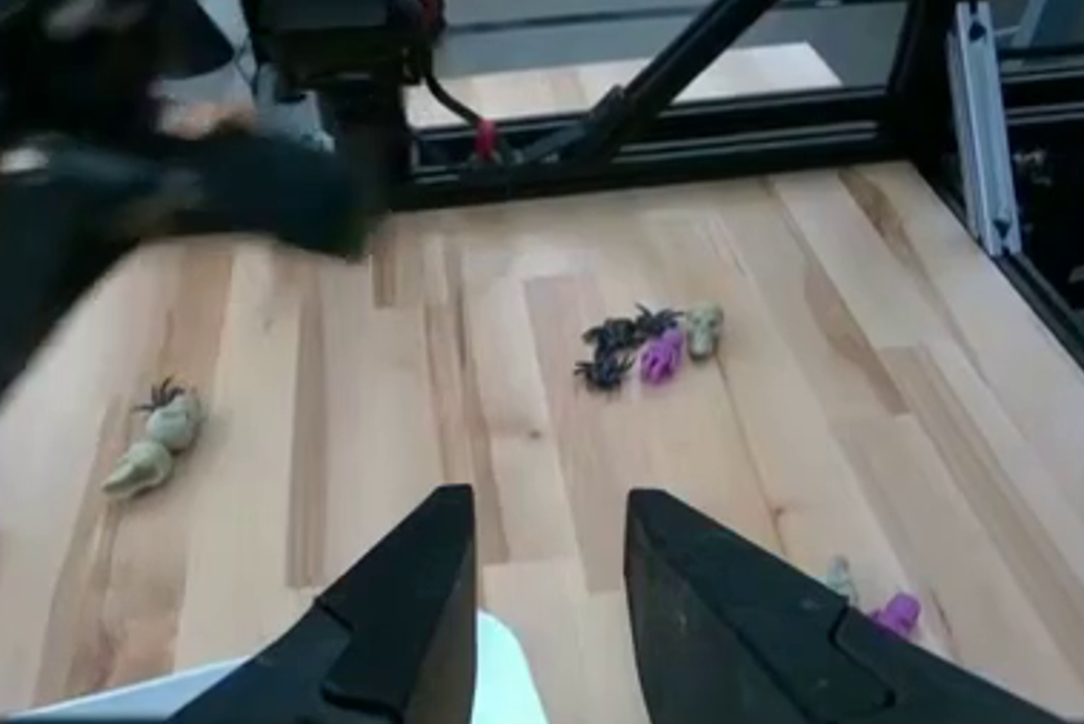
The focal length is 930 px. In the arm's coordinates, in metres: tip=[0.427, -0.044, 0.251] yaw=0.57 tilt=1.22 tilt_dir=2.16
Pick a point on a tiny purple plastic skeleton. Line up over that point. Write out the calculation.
Tiny purple plastic skeleton: at (662, 359)
Going straight down, the gripper lands: below the image
Offset right in the image ≈ 0.076 m
Offset up in the image ≈ 0.299 m
Image right, in the arm's axes = (cos(yaw), sin(yaw)) = (cos(0.57), sin(0.57)) = (0.842, 0.540)
Image up, in the arm's axes = (-sin(yaw), cos(yaw)) = (-0.540, 0.842)
Move = offset right × image right + offset up × image up = 0.076 × (0.842, 0.540) + 0.299 × (-0.540, 0.842) = (-0.097, 0.293) m
Goal = tip + move = (0.427, -0.044) + (-0.097, 0.293) = (0.330, 0.249) m
Length of the move = √((-0.097)² + 0.293²) = 0.309 m
Lined up before moving (within 0.02 m)? 0.309 ≥ 0.02, so no
